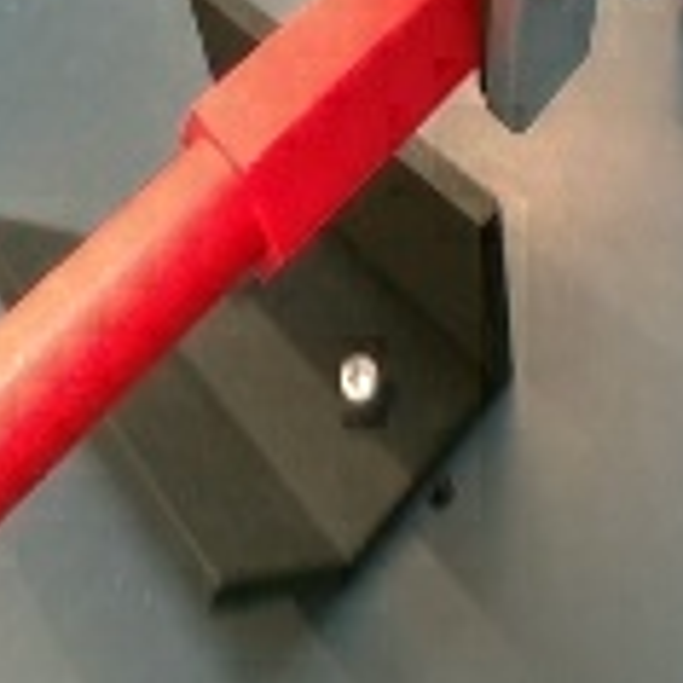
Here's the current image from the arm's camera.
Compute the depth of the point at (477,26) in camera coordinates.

roughly 14.3 cm

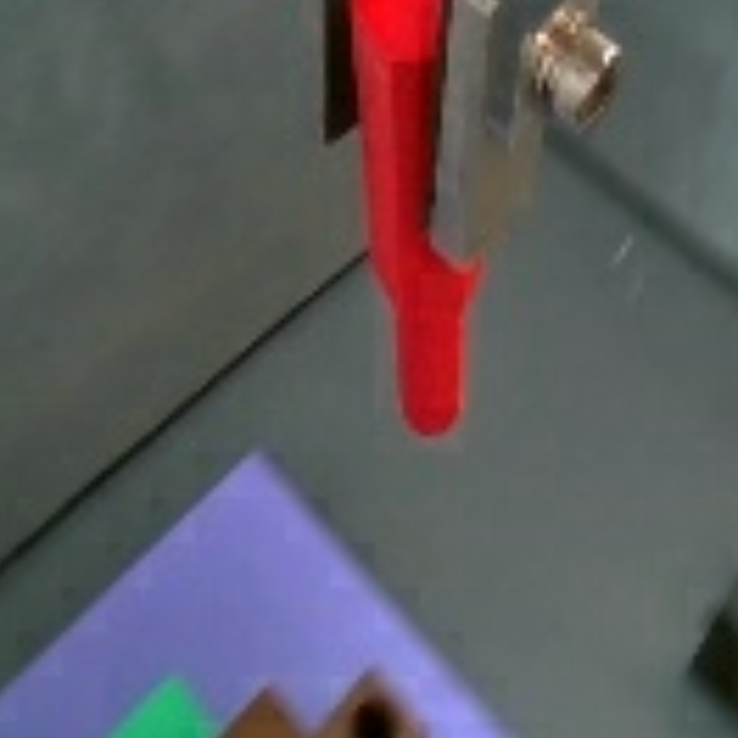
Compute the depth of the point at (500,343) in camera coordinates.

roughly 56.1 cm

